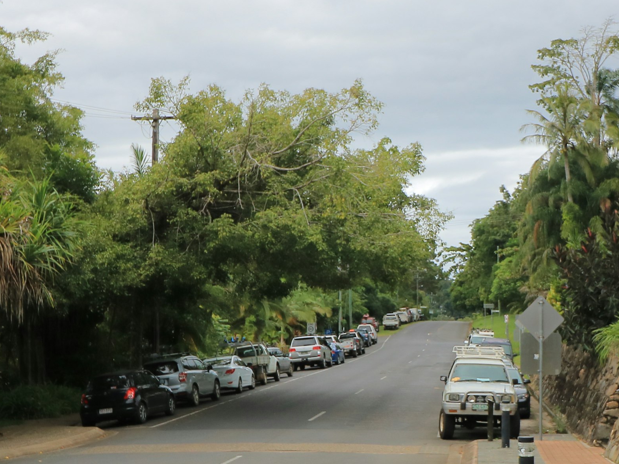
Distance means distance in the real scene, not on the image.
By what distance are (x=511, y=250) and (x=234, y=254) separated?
3946 centimetres

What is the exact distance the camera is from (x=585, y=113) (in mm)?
46940

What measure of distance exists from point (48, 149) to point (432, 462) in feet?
67.9

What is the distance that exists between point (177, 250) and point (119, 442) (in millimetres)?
7183

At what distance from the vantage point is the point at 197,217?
29858 millimetres

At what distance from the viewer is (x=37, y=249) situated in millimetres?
22211

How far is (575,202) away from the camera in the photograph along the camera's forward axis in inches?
1799

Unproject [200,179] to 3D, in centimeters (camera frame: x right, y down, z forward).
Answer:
(-303, -147, 2987)

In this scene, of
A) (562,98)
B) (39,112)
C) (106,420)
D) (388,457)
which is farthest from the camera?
(562,98)

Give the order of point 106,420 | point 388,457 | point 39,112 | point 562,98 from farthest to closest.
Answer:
point 562,98, point 39,112, point 106,420, point 388,457

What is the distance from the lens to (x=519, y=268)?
54.0 meters

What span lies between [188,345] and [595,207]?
1899 centimetres

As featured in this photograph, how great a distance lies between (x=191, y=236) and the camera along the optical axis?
97.5ft

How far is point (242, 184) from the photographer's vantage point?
30.4 meters

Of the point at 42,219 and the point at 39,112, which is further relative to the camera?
the point at 39,112

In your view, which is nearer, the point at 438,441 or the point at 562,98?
the point at 438,441

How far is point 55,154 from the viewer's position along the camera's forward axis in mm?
36001

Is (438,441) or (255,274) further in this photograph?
(255,274)

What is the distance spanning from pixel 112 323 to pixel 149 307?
1.34 meters

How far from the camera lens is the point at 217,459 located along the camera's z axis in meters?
20.0

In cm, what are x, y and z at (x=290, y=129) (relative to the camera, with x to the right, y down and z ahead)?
(-52, -295, 3010)

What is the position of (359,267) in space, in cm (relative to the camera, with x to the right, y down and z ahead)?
(151, 105, 3067)

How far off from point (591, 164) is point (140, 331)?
2203 cm
